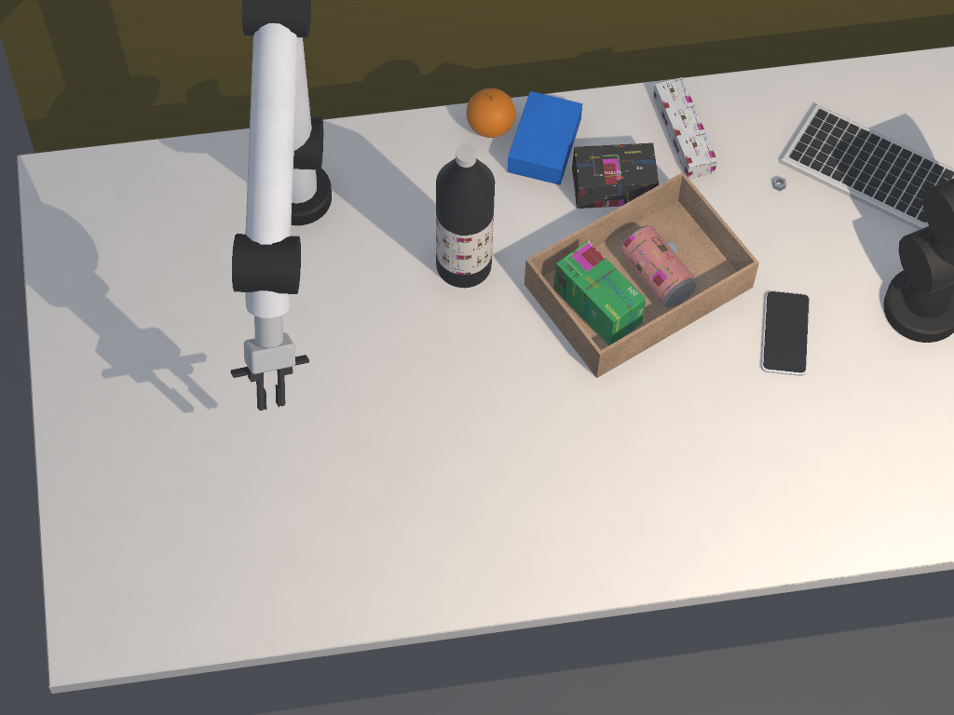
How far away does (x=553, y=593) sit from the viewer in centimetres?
311.6

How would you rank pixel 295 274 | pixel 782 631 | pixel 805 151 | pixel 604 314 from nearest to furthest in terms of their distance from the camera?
pixel 295 274 → pixel 604 314 → pixel 805 151 → pixel 782 631

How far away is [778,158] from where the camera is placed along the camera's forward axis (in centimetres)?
349.0

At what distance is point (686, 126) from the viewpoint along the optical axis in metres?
3.471

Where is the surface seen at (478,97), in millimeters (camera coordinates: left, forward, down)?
(-2, 3456, -421)

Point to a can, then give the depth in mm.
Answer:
[658,266], 3310 mm

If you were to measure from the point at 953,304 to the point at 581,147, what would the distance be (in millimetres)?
634

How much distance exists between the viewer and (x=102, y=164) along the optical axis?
136.42 inches

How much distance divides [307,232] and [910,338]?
0.962 m

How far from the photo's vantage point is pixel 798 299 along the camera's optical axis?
3.353m

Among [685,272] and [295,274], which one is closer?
[295,274]

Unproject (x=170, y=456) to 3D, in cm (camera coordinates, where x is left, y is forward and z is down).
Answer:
(46.1, 321.3, 14.9)

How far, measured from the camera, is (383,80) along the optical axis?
3808mm

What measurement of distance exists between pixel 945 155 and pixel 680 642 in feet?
3.561

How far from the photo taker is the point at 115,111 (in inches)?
148.32

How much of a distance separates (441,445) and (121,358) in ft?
1.685

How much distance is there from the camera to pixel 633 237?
3335mm
